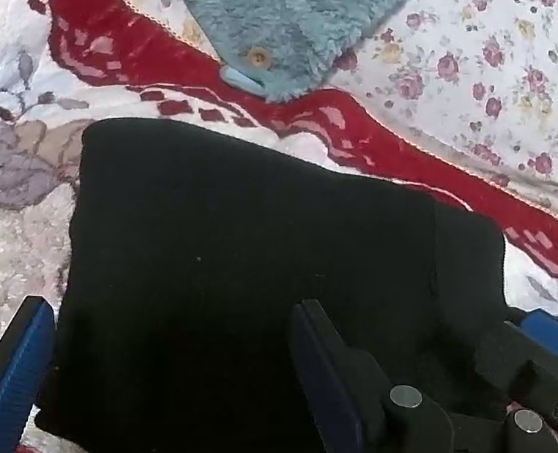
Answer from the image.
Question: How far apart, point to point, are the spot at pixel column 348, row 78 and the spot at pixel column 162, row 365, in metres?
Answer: 0.407 metres

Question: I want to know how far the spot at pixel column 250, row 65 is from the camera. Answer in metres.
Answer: 0.468 metres

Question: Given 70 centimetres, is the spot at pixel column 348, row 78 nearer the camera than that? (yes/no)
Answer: yes

